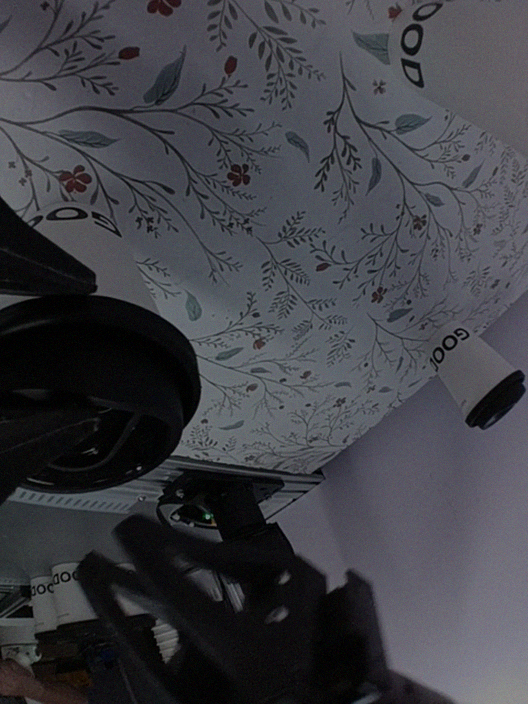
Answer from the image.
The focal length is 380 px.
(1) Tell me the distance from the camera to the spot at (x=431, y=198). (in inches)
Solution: 10.4 inches.
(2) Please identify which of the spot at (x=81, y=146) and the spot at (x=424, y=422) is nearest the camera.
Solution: The spot at (x=81, y=146).
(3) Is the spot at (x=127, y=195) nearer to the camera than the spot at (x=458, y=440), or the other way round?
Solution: The spot at (x=127, y=195).
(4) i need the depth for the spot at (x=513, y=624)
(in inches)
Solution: 14.4 inches.
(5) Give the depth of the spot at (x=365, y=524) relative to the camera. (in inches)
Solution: 22.7 inches.
